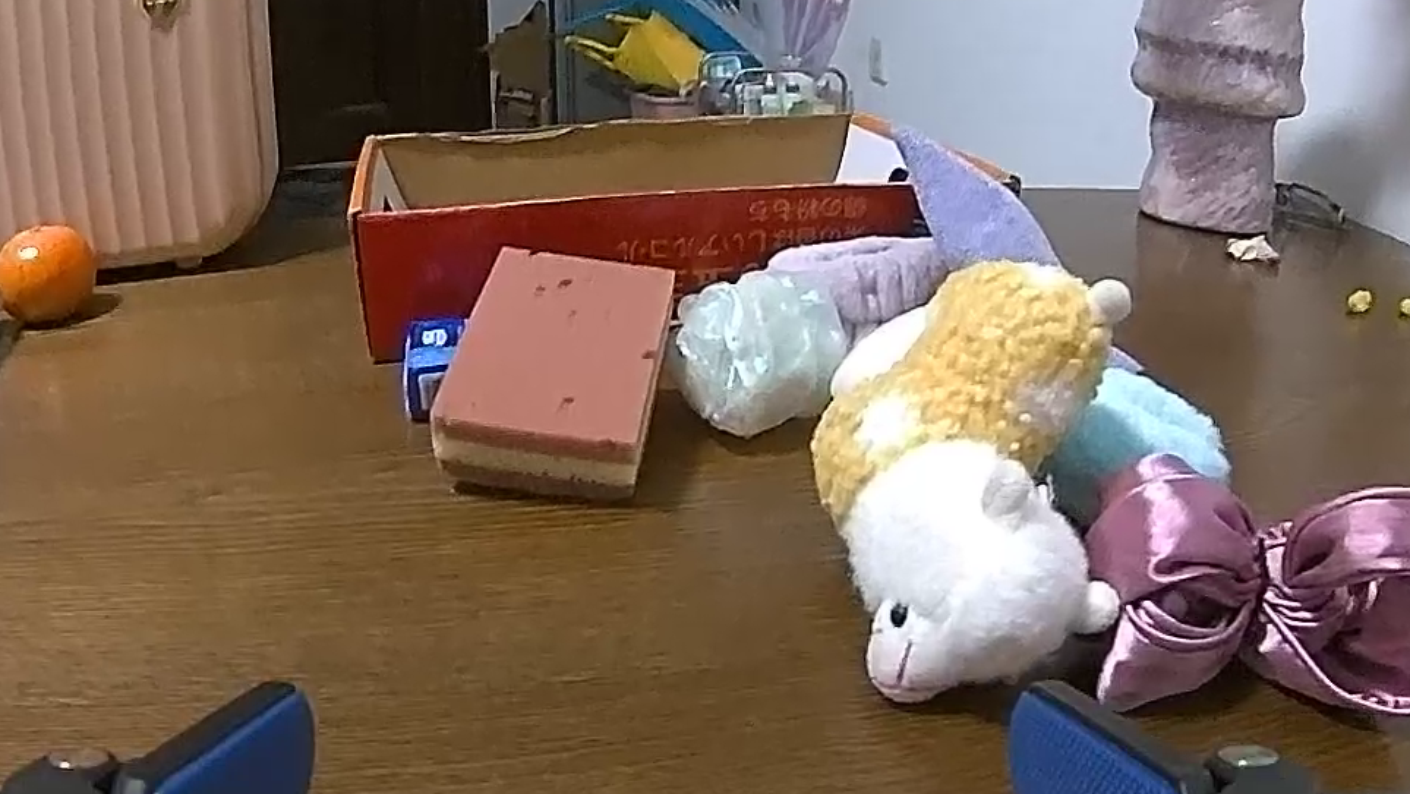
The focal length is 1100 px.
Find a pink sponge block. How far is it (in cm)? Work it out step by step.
Location: (543, 400)
Endpoints: (456, 355), (653, 394)
Span in pixels = sqrt((653 - 456)^2 + (394 - 355)^2) = 201 px
True span: about 7.0 cm
Distance = focal length * true span / span in pixels = 1100 * 7.0 / 201 = 38.3 cm
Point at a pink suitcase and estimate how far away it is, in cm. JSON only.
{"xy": [65, 56], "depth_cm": 56.4}
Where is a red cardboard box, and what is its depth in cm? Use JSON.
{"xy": [690, 195], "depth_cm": 48.9}
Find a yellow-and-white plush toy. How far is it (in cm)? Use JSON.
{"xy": [950, 406], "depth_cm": 29.6}
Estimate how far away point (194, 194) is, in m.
0.618
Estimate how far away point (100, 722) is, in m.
0.260
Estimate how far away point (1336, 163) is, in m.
0.840
